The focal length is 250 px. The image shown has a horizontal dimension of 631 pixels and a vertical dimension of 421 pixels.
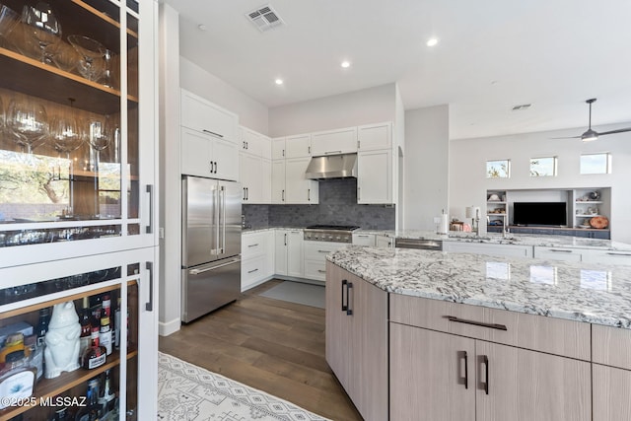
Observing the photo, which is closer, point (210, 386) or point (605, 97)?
point (210, 386)

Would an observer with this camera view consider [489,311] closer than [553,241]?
Yes

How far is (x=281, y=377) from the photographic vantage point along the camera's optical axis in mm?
1890

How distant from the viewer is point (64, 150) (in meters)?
1.22

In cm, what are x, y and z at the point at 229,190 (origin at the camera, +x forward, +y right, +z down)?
(317, -109, -25)

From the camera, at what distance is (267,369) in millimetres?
1982

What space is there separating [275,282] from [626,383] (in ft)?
12.7

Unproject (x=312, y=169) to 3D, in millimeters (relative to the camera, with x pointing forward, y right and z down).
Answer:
(4258, -59, -704)

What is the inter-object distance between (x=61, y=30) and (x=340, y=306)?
2146 millimetres

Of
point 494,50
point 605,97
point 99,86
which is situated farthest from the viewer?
point 605,97

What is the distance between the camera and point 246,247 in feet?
12.3

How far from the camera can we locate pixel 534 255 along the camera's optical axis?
279 cm

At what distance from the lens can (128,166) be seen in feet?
4.07

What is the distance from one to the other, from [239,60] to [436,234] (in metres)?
3.60

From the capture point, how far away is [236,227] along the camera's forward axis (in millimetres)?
3305

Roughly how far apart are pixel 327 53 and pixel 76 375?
3.67 m

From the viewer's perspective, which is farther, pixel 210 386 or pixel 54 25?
pixel 210 386

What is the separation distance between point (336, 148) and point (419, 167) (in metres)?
1.96

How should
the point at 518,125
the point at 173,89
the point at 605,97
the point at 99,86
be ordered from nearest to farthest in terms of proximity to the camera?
the point at 99,86, the point at 173,89, the point at 605,97, the point at 518,125

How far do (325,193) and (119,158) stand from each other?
12.0ft

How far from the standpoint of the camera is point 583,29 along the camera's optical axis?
274 cm

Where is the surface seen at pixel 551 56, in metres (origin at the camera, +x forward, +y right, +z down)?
(3.29, 3.10, -2.02)

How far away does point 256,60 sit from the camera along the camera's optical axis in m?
3.39
